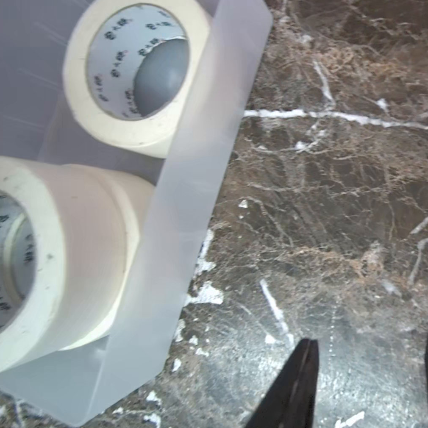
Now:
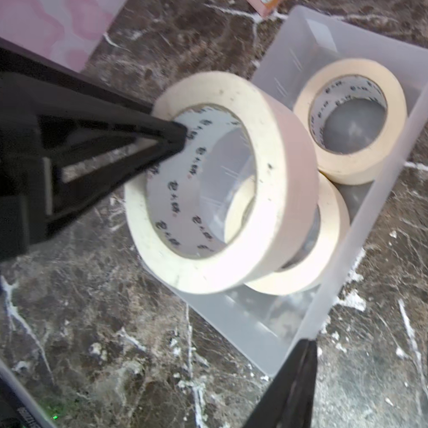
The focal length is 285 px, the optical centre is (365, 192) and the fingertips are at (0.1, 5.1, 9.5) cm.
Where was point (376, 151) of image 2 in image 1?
[180, 103]
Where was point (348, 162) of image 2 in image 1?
[152, 127]
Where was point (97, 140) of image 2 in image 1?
out of view
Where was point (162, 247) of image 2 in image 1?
out of view
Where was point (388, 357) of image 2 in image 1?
[257, 349]
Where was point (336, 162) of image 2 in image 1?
[136, 131]
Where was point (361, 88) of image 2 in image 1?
[162, 24]
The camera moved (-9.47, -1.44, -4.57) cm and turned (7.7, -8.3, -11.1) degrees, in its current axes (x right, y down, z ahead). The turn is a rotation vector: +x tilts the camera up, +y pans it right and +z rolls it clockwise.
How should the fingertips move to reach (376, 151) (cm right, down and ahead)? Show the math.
Match in image 1: (180, 103)
Lens distortion: small
With the camera's turn undone = (180, 103) rotated by (-7.7, 8.3, 11.1) degrees = (254, 122)
Parallax in x = 254 - 376 = -122 px
Pixels from centre = 254 - 365 = -111 px
Depth = (focal length * move right - pixels from centre * move ahead) / parallax = (285 * (-9.47) - (-111) * (-4.57)) / (-122) = (-2698.95 - 507.27) / (-122) = -3206.22 / (-122) = 26.3 cm
Right of the camera: about 1.0 cm
Down from the camera: about -3.6 cm
Offset = (right, down, depth) - fingertips = (1.0, -3.6, 26.3) - (0.1, 5.1, 9.5) = (0.9, -8.7, 16.8) cm
Between the fingers? no
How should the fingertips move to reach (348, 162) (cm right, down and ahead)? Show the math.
Match in image 1: (152, 127)
Lens distortion: small
With the camera's turn undone = (152, 127) rotated by (-7.7, 8.3, 11.1) degrees = (226, 139)
Parallax in x = 226 - 348 = -122 px
Pixels from centre = 226 - 365 = -139 px
Depth = (focal length * move right - pixels from centre * move ahead) / parallax = (285 * (-9.47) - (-139) * (-4.57)) / (-122) = (-2698.95 - 635.23) / (-122) = -3334.18 / (-122) = 27.3 cm
Right of the camera: about -1.6 cm
Down from the camera: about -2.7 cm
Offset = (right, down, depth) - fingertips = (-1.6, -2.7, 27.3) - (0.1, 5.1, 9.5) = (-1.7, -7.8, 17.8) cm
Between the fingers? no
